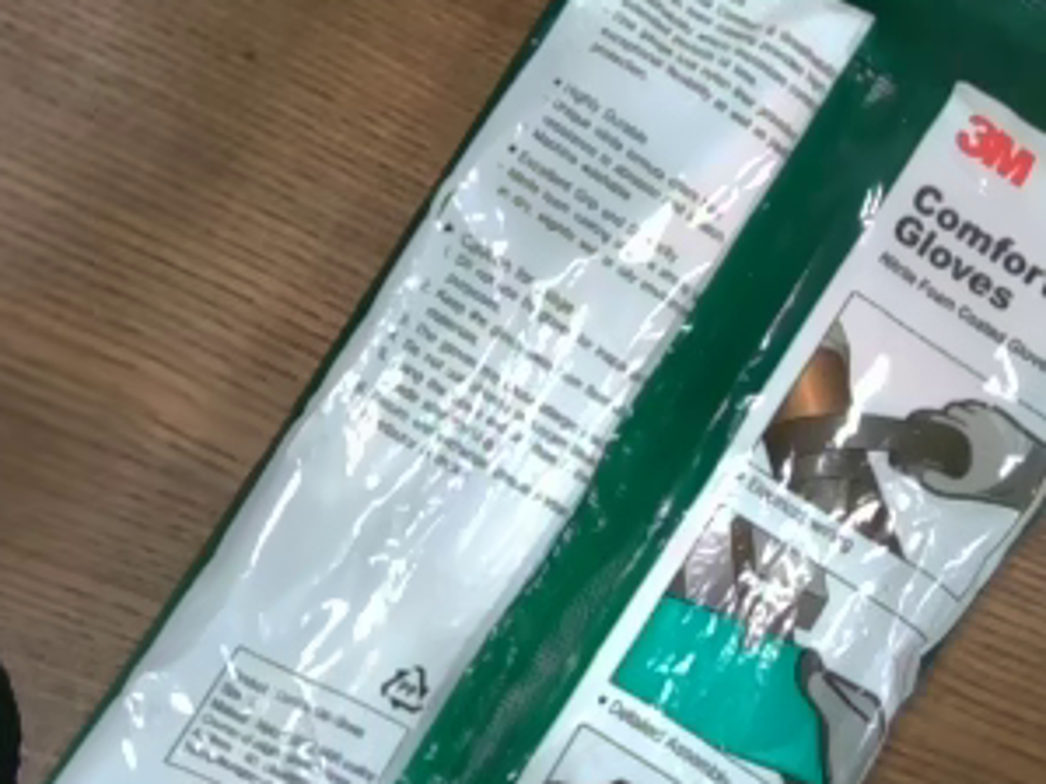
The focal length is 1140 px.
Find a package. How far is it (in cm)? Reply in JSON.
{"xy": [729, 372], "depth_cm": 21.7}
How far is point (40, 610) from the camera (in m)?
0.20
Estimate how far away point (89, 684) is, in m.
0.09
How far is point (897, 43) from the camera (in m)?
0.23
